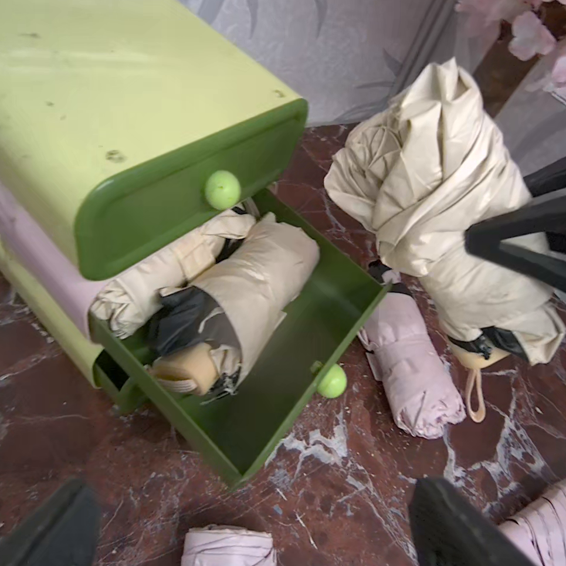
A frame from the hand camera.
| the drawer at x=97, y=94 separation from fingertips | 213 mm. |
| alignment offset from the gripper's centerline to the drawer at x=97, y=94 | Left by 88 mm, up by 72 mm. |
